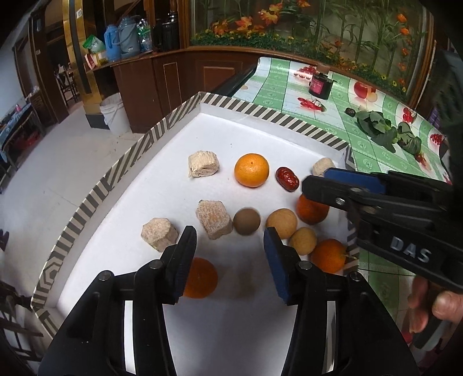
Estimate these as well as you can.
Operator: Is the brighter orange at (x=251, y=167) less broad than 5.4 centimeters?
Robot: Yes.
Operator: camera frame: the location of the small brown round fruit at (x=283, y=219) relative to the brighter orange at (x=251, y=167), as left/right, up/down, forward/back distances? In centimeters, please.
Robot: 2.4 to the right, 4.5 down, 2.3 back
